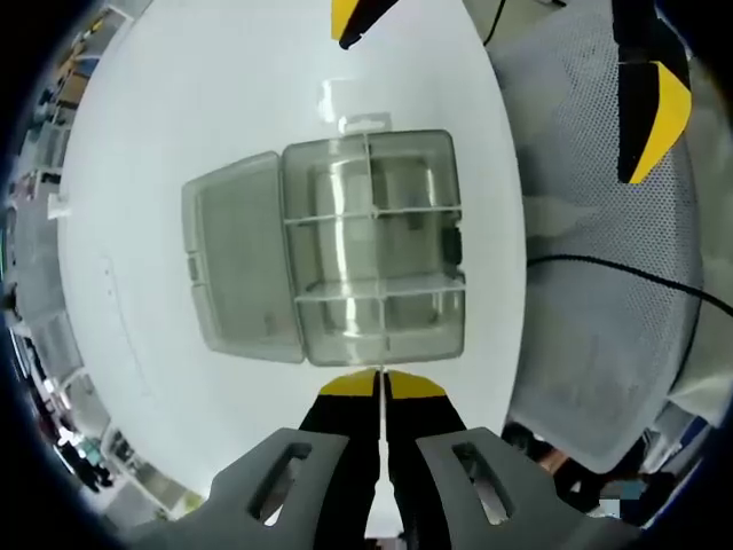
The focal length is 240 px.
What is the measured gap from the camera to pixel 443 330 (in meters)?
0.190

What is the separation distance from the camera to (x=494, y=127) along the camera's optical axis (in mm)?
180

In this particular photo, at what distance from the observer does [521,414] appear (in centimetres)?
21.2

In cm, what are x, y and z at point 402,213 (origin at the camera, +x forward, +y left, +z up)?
(19.5, -2.1, 4.4)

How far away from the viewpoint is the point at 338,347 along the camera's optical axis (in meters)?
0.187

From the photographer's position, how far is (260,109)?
0.590 ft

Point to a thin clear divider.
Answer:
(379,288)

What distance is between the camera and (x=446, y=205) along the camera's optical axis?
193mm

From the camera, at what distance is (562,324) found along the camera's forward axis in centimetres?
19.2

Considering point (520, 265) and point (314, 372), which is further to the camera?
point (314, 372)

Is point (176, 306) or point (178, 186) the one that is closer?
point (178, 186)

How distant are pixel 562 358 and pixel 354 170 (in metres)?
0.276

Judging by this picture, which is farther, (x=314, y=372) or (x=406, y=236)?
(x=314, y=372)

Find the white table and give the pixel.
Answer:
(172, 103)

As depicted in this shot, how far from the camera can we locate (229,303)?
195 millimetres

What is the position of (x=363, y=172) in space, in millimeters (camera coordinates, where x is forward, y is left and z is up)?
(190, 11, 78)

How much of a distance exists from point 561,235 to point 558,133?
0.100 meters

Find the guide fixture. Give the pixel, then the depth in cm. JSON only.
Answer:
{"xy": [375, 245], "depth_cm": 20.0}

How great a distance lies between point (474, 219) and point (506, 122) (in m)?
0.107

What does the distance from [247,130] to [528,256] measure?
30.6 centimetres
